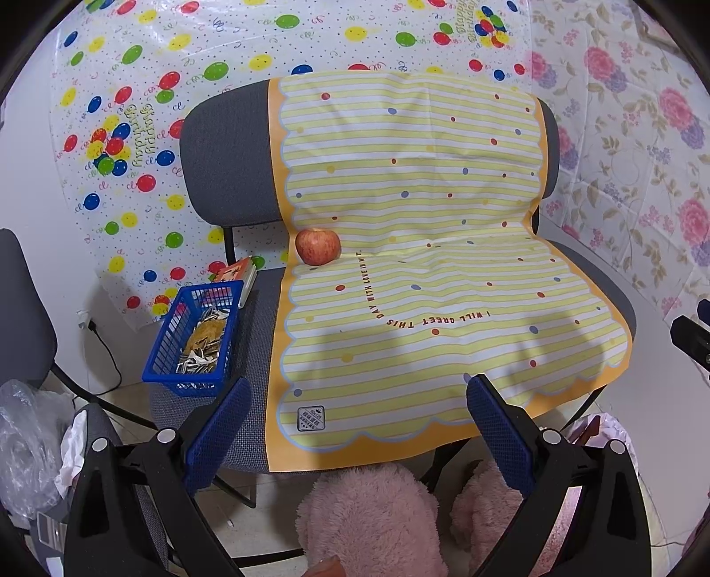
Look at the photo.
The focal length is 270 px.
What's the front-to-back distance from the point at column 235, row 135 to the point at column 168, row 215, relative to the camera in centimetres? Number only. -> 12.9
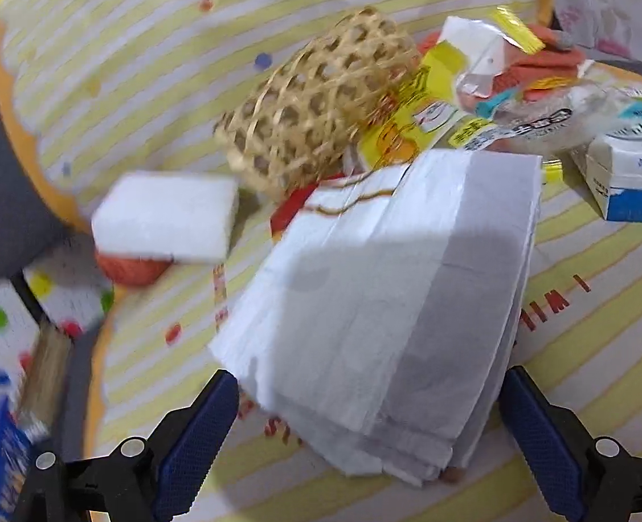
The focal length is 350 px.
What's the front-to-back distance from the point at column 562, row 513 to the point at column 134, row 252, relative to the camera in centimetres? Number only. -> 17.1
